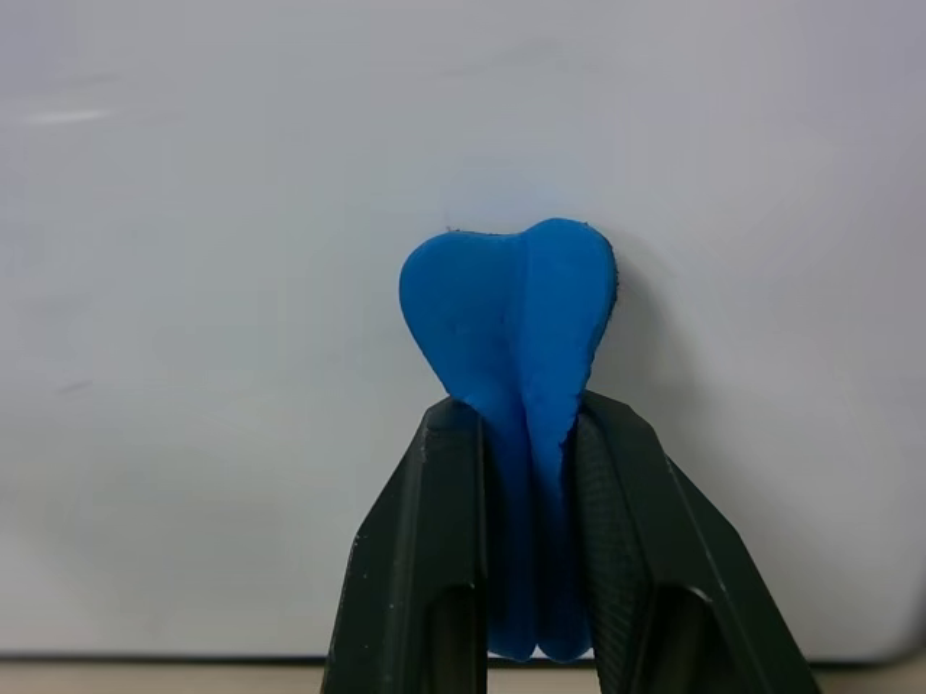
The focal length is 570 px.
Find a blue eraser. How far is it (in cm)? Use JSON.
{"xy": [507, 311], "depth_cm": 8.9}
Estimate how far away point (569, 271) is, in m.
0.088
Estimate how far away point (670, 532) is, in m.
0.064
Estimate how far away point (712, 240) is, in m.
0.104
